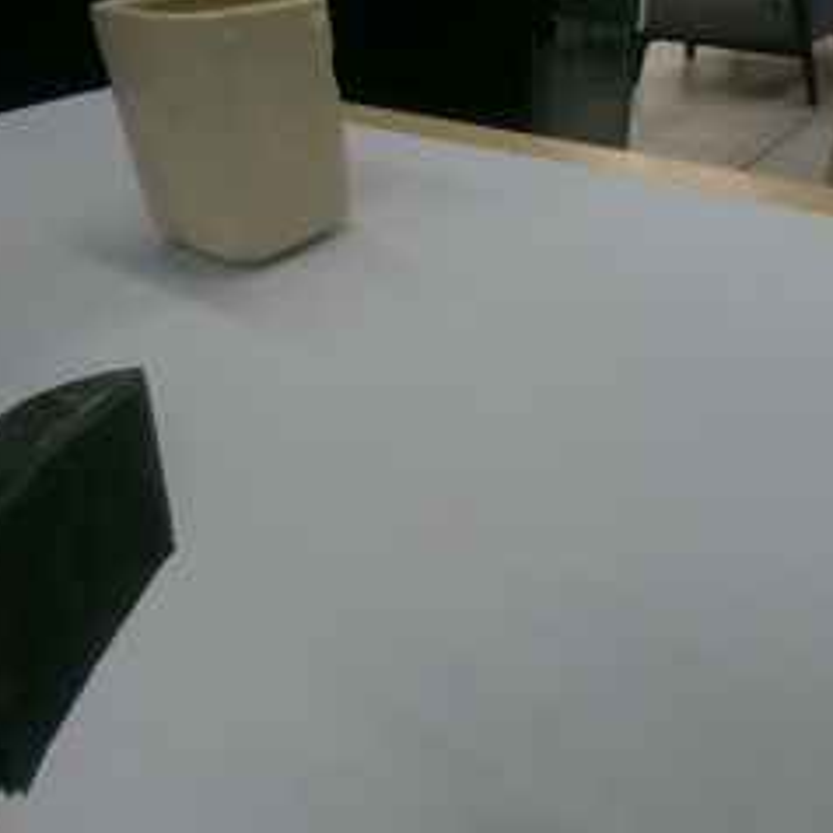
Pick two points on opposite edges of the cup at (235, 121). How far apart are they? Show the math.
Physical size ≈ 9.7 cm
Edges: (128, 138), (342, 106)
Size in the image = √((342 − 128)² + (138 − 106)²) = 216 px
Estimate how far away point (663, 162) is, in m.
0.532
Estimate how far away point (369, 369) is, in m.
0.288
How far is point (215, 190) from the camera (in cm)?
33.2
